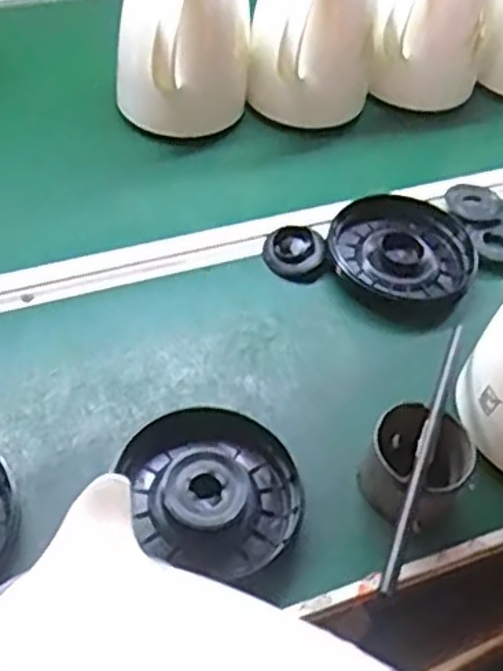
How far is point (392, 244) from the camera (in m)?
0.74
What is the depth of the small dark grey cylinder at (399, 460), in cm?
58.4
